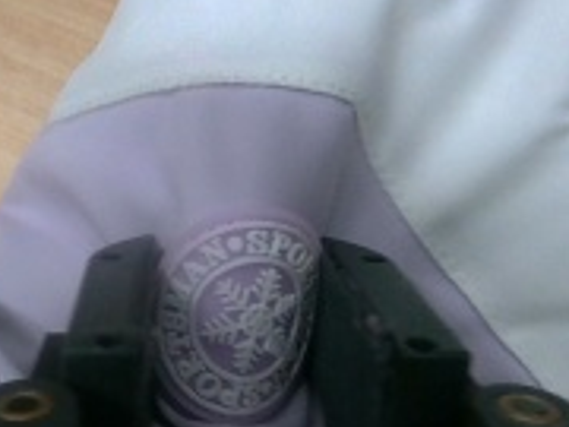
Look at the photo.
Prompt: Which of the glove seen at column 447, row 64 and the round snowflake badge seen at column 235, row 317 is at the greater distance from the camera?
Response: The glove, by depth.

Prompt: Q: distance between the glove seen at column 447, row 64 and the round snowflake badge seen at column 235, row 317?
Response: Roughly 5.2 cm in a straight line.

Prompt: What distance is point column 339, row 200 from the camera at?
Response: It's about 10.2 cm away.

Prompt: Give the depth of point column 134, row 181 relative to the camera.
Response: It's 9.6 cm away.

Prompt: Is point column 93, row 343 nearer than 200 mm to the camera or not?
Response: yes

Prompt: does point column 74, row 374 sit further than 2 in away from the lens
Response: yes

